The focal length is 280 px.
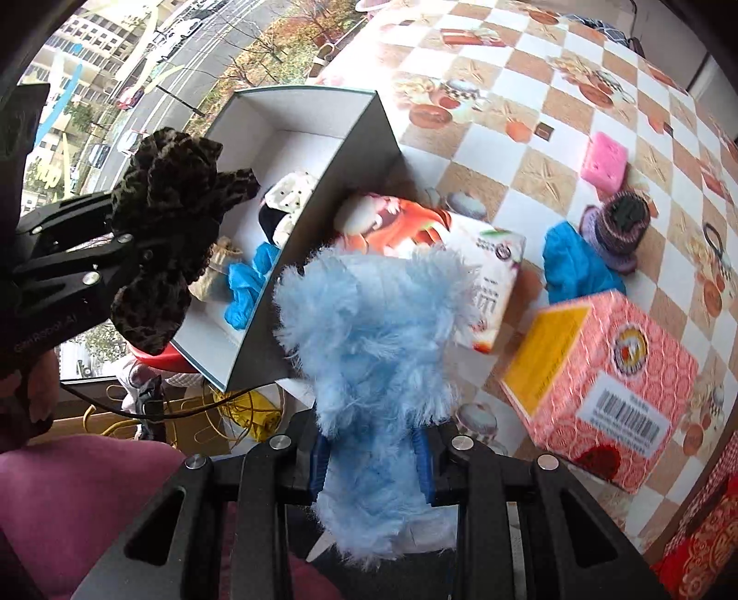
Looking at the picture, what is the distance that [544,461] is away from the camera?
0.063m

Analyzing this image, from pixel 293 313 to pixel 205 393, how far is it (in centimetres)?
103.0

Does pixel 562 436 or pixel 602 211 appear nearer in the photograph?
pixel 562 436

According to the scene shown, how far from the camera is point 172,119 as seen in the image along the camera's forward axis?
8.225 ft

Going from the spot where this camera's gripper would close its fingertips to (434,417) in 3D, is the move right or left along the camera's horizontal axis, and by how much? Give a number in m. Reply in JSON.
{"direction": "right", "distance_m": 0.019}

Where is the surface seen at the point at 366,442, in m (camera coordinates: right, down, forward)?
(-0.002, 0.043, 0.090)

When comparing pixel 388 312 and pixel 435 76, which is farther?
pixel 435 76

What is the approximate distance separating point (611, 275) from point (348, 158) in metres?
0.246

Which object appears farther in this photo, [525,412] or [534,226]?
[534,226]

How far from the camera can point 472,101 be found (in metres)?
0.254

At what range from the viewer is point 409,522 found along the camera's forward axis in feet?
0.285

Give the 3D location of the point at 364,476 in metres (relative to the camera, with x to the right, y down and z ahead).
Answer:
(-0.003, 0.057, 0.090)

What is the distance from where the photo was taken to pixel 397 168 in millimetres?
280

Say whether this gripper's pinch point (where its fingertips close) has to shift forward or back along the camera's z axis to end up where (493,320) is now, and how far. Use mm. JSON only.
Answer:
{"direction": "forward", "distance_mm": 57}

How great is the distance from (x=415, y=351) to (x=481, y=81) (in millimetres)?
369

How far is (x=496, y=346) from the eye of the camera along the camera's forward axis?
0.245 m

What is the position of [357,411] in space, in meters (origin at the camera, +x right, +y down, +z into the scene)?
(-0.005, 0.031, 0.089)

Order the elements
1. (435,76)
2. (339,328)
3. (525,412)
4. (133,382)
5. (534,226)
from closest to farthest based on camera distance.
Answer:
(339,328) < (525,412) < (534,226) < (435,76) < (133,382)

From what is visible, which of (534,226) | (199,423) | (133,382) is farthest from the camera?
(199,423)

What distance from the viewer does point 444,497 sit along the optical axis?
0.064m

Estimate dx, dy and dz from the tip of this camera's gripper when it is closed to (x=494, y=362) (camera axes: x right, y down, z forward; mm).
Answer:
(112, 6, 116)

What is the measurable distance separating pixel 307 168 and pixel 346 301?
11.57 inches

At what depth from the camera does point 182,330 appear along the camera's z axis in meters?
0.266

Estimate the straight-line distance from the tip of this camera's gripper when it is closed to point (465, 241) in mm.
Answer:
129

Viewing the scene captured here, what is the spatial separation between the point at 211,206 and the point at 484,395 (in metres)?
0.258

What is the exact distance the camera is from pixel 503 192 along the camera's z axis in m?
0.245

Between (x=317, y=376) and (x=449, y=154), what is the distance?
277 mm
